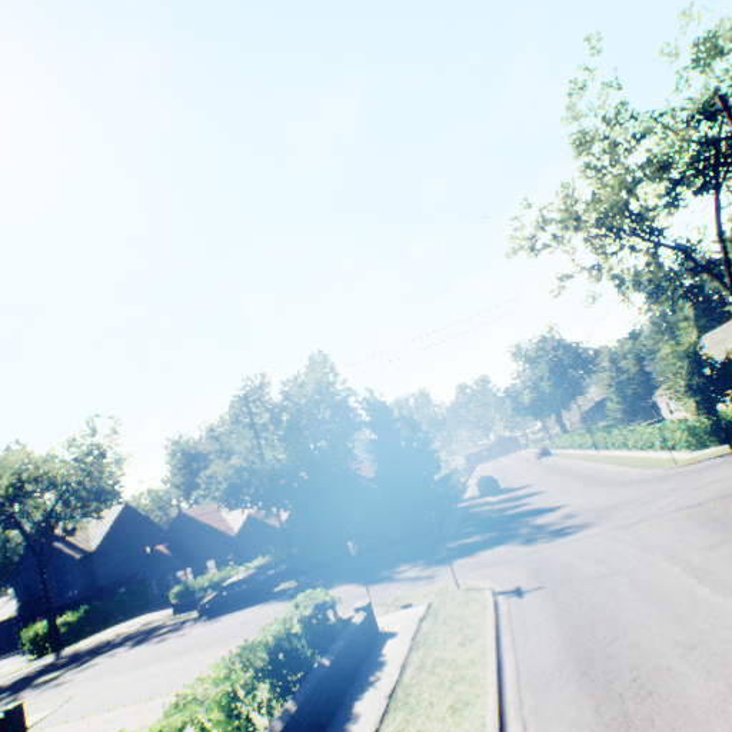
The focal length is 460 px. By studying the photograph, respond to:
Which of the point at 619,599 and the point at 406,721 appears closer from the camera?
the point at 406,721

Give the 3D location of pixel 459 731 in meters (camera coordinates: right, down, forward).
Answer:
(1.43, 5.60, 6.56)

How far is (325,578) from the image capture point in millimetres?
25408

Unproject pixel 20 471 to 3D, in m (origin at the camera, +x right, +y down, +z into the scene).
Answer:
(-29.58, 9.27, 39.47)

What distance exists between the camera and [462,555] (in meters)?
19.2

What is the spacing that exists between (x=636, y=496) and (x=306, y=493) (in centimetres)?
2010

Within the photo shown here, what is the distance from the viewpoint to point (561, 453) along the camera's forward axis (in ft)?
201

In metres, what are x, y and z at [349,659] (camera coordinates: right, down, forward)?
(-0.39, 7.02, 10.38)

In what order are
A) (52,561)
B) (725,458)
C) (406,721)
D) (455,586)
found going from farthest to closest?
(52,561), (725,458), (455,586), (406,721)

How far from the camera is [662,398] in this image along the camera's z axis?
5047cm

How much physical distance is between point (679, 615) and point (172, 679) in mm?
15555

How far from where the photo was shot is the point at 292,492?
101ft

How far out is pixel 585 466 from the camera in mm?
37110

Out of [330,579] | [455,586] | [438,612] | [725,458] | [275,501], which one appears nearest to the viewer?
[438,612]

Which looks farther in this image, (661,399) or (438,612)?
(661,399)

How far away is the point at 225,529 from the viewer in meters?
41.9

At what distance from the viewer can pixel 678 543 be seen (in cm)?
1165

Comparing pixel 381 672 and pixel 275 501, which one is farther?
pixel 275 501

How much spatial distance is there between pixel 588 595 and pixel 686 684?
14.6 feet

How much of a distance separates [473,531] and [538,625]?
15167mm

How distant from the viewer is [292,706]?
7.76 metres

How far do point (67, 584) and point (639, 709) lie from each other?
63.1m

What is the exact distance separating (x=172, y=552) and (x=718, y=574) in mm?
43055
